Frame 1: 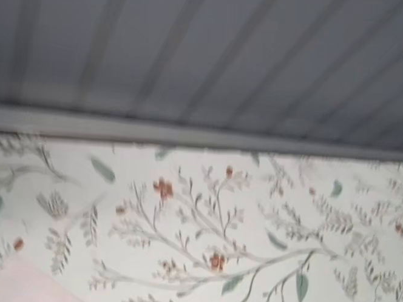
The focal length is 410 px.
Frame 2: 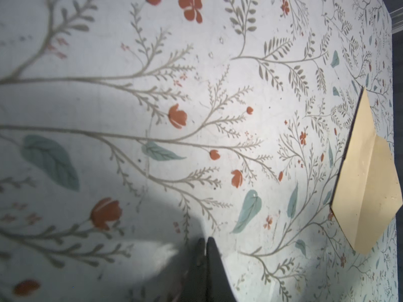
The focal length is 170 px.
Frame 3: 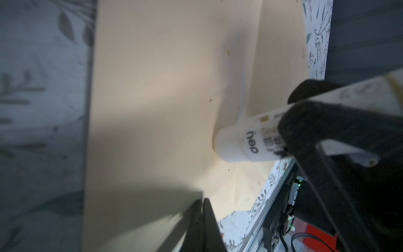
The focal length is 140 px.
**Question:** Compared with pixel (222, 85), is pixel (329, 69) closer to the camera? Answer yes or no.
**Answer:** no

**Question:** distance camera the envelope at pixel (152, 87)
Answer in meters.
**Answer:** 0.062

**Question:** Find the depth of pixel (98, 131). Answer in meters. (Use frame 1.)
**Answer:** 0.363

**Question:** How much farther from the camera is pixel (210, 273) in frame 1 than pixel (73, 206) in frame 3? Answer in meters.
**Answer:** 0.291

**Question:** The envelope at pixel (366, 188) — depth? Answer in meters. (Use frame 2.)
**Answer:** 0.281

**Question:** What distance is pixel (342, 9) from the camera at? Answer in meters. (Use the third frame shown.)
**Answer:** 0.333

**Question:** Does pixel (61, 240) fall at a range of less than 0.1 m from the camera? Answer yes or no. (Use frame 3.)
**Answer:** yes

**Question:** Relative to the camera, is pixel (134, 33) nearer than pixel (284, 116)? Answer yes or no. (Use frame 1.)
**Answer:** yes

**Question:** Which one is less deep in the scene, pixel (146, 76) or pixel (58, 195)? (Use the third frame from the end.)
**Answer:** pixel (58, 195)

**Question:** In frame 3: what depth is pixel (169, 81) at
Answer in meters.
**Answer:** 0.066

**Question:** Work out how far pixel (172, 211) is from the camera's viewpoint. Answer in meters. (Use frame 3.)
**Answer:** 0.082

